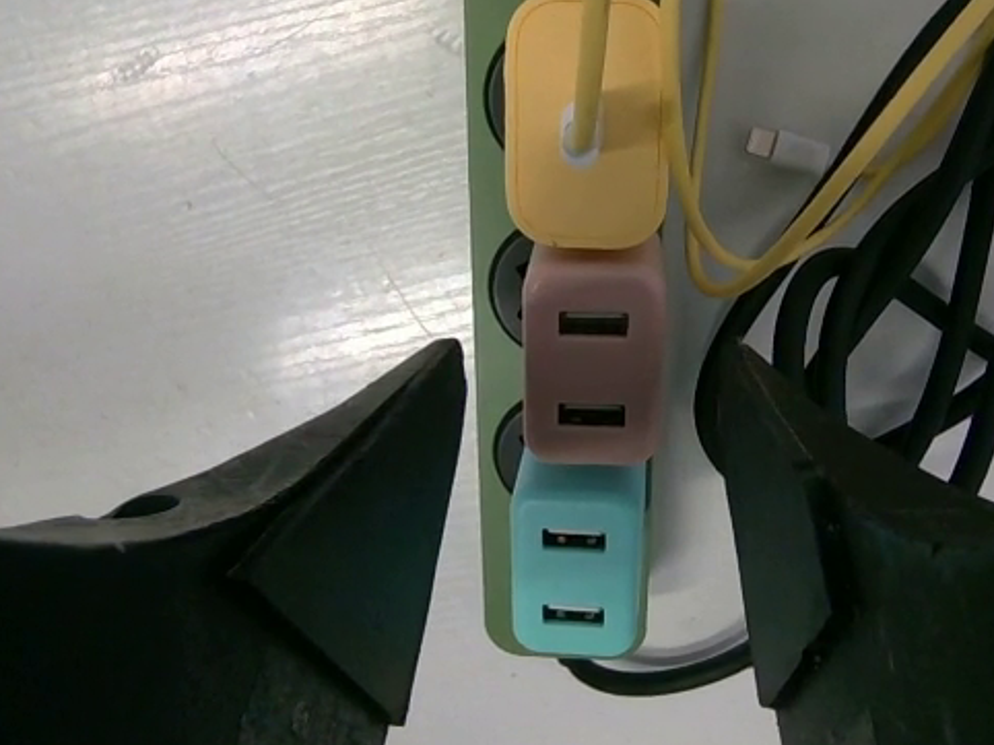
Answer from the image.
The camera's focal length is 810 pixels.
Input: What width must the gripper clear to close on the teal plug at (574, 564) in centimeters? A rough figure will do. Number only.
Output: 3
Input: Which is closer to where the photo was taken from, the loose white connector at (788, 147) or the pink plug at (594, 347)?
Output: pink plug
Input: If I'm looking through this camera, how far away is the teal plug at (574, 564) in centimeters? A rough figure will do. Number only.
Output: 16
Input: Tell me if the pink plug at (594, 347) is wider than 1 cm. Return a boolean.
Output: True
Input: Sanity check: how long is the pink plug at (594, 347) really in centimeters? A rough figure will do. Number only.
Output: 4
